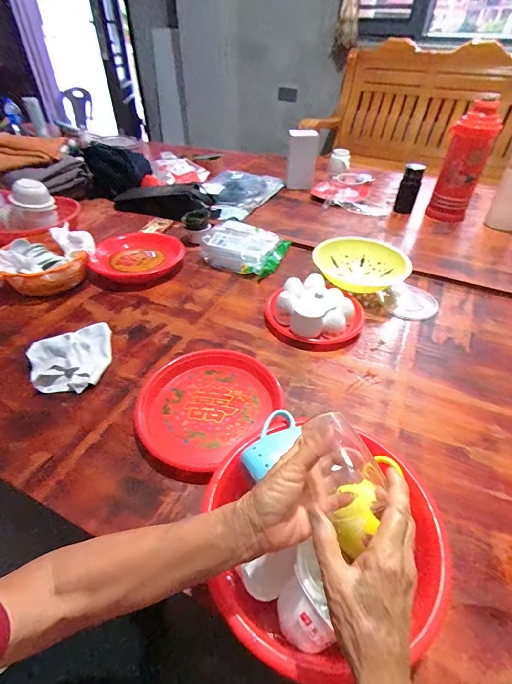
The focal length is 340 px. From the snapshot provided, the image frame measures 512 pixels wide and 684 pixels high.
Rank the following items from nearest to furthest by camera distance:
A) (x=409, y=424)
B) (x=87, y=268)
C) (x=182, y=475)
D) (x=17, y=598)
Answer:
(x=17, y=598) < (x=182, y=475) < (x=409, y=424) < (x=87, y=268)

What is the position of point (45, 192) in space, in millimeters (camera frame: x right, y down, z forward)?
(-611, -433, 992)

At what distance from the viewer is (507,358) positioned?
72.4 cm

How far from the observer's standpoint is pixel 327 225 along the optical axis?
1171 millimetres

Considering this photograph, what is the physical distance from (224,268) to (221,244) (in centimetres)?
6.5

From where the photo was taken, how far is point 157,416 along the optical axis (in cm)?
60.3

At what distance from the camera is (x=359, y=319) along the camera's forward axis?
79.9cm

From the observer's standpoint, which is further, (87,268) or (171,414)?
(87,268)

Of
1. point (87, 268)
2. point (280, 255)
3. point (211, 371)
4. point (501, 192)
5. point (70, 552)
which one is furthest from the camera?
point (501, 192)

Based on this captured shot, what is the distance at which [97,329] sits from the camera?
76.4 cm

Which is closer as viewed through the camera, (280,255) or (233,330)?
(233,330)

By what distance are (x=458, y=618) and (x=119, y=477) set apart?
489mm

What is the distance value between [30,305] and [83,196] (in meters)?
0.707

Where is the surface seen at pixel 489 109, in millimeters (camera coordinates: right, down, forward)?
(717, -712, 1051)

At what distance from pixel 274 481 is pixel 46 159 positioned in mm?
1497

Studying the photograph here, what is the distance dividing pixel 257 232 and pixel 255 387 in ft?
1.785

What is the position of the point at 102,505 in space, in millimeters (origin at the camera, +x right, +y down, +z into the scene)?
(-228, 242, 509)

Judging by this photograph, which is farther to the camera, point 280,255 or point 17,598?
point 280,255

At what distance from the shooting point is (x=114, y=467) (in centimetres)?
55.1

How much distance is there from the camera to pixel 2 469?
1.773ft

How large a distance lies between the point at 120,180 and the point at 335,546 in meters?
1.433

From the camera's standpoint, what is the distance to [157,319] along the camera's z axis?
81.8 centimetres

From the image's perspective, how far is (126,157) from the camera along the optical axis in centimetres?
125.0
